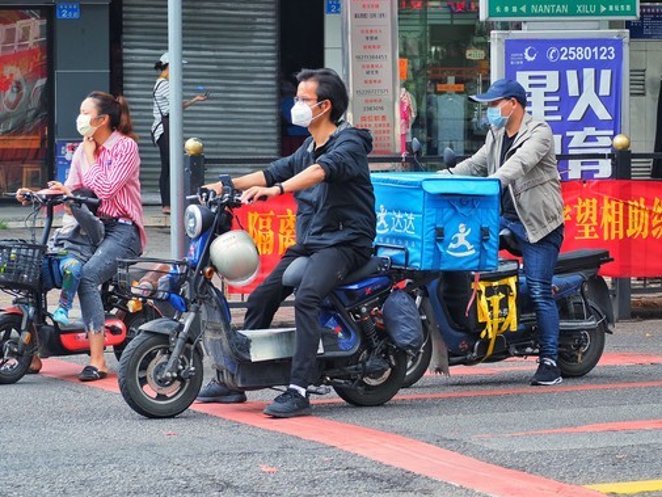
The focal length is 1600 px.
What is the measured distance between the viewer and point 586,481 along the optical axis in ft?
22.2

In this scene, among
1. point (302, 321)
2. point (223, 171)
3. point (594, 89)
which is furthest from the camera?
point (223, 171)

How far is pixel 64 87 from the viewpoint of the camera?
20742 millimetres

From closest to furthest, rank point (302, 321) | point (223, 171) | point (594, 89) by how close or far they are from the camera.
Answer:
point (302, 321)
point (594, 89)
point (223, 171)

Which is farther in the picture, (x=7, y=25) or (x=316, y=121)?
(x=7, y=25)

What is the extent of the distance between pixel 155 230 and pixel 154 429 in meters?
11.7

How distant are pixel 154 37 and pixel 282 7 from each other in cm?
182

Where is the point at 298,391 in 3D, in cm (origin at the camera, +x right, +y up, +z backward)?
(-17, -74, -828)

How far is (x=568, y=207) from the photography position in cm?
1268

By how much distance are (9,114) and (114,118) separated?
1133 centimetres

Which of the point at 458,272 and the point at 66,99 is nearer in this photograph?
the point at 458,272

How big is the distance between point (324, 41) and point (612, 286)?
9.56 meters

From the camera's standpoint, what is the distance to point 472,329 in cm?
910

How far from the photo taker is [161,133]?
1945 cm

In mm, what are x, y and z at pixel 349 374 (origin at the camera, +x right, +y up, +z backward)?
(99, -676, -8587)

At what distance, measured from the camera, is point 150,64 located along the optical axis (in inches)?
849

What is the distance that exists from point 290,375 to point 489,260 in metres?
1.34

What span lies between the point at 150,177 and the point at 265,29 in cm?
257

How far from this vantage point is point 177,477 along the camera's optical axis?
6.81m

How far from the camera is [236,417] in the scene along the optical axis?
27.5 ft

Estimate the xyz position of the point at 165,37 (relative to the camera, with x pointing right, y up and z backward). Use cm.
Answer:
(-222, 284, -2152)

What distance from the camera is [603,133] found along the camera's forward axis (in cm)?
1421

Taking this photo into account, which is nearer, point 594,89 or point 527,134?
point 527,134
